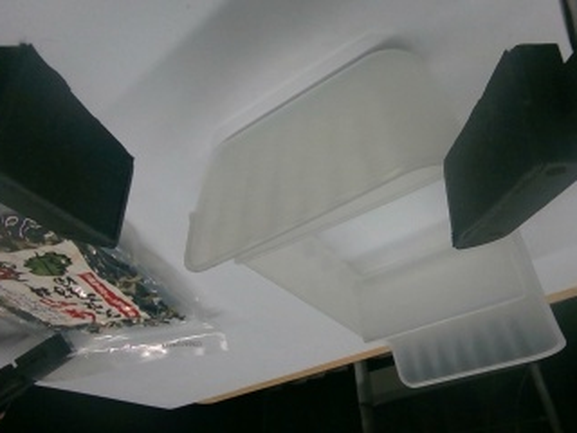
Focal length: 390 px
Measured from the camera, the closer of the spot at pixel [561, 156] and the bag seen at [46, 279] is the spot at pixel [561, 156].
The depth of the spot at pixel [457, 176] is 9.4 centimetres.
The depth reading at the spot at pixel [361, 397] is 177.9 centimetres.
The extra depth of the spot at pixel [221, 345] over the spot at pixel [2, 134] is 37.3 centimetres.
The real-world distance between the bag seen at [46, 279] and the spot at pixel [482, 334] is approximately 33.5 centimetres.
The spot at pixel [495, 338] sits 28.1 centimetres from the camera.
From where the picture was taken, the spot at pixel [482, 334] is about 28.7 centimetres away.
